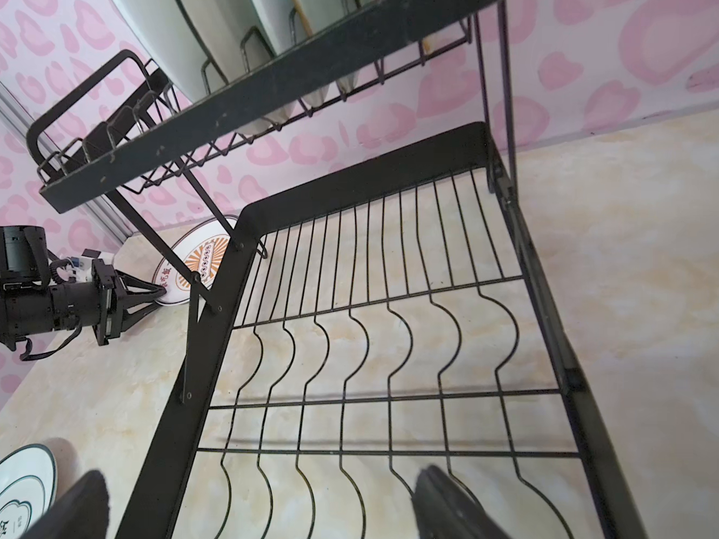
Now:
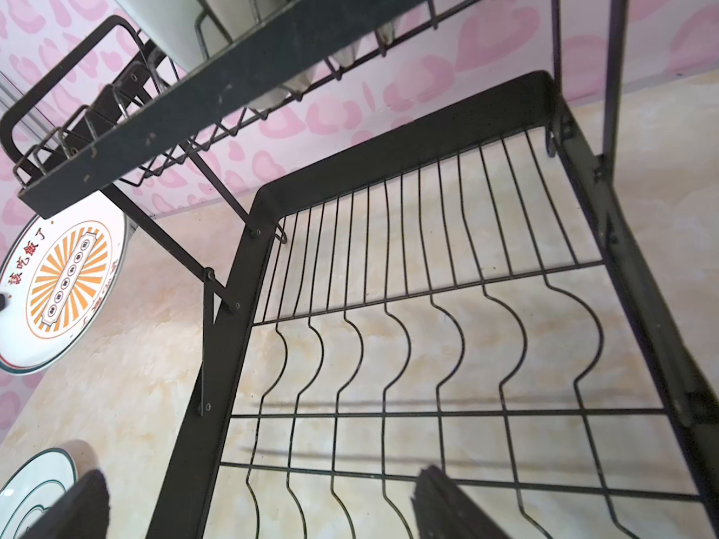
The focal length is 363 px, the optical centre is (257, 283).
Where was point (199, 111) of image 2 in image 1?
[200, 131]
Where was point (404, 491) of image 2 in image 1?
[359, 464]
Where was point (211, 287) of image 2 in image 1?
[197, 289]
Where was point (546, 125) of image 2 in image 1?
[486, 166]
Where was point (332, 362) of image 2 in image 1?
[302, 361]
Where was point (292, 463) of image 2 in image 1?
[262, 448]
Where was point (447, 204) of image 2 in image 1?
[405, 229]
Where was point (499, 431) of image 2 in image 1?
[437, 414]
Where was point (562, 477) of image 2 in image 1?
[483, 448]
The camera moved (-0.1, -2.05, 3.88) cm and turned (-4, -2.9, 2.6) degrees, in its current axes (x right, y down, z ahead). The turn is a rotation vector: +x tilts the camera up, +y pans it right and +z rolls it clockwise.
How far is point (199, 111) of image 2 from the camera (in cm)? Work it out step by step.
Match in image 1: (200, 131)
Lens distortion: small, but non-square pixels can throw off triangulation
Depth by eye ≈ 13.6 cm
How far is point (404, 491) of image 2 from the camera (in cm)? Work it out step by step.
Match in image 1: (359, 464)
Lens distortion: small, but non-square pixels can throw off triangulation
Depth by eye ≈ 23.4 cm
